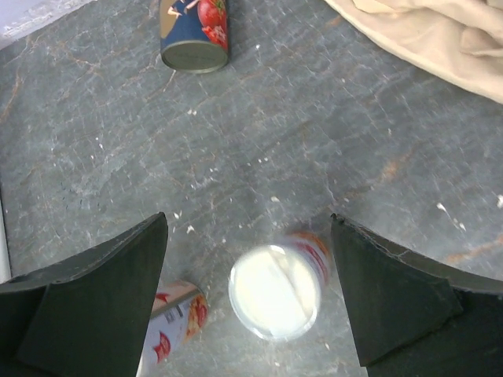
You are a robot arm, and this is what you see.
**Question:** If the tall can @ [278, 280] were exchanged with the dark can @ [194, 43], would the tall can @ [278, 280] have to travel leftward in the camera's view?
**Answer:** yes

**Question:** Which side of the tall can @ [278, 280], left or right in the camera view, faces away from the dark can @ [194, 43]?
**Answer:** right

